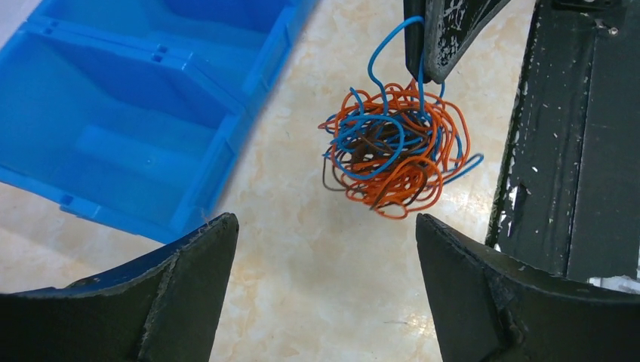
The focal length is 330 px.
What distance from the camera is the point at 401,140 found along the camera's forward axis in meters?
0.153

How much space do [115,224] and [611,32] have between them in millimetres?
541

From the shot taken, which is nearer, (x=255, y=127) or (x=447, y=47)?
(x=447, y=47)

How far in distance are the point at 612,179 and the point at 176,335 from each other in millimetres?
389

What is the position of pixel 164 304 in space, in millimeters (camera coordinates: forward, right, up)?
(83, -41, -32)

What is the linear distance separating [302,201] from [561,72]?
323mm

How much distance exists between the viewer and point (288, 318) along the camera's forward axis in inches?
12.01

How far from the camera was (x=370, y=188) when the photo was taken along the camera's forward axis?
0.554ft

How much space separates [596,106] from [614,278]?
17.5 centimetres

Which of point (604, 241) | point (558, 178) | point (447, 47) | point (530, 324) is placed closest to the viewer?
point (530, 324)

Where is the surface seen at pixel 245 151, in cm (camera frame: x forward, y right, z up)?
(37.4, -9.1, 3.3)

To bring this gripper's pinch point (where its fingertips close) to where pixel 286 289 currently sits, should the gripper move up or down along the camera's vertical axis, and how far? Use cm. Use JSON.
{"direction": "down", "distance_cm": 8.6}

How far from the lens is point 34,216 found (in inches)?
14.86

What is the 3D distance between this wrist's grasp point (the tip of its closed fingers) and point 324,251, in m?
0.182

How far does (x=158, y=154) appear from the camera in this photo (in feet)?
1.262

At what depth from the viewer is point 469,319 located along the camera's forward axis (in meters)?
0.092

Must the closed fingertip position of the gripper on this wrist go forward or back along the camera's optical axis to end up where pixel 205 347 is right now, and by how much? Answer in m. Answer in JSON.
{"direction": "back", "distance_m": 0.038}

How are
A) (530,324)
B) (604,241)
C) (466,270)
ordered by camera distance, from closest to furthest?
(530,324)
(466,270)
(604,241)

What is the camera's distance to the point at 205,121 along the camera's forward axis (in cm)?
37.6

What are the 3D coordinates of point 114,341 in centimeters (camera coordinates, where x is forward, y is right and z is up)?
(6.4, -4.2, -3.2)

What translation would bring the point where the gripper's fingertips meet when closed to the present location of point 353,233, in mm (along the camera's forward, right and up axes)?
(177, 28, -33)

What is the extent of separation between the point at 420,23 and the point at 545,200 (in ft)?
0.894

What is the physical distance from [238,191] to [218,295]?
0.797ft

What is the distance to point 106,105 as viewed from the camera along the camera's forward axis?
1.373 feet

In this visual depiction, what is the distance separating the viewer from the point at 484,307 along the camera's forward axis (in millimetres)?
83

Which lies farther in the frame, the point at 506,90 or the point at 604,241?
the point at 506,90

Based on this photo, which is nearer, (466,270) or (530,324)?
(530,324)
